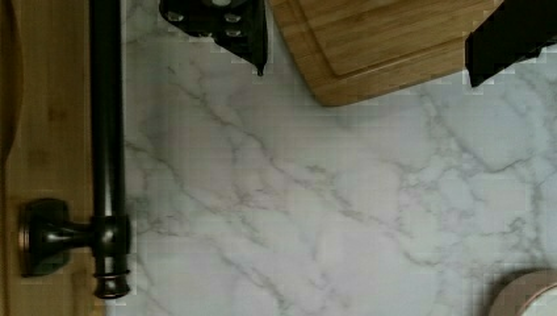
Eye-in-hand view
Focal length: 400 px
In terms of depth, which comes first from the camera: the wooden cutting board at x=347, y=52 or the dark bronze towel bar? dark bronze towel bar
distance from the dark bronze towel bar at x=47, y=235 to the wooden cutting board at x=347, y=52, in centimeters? 26.5
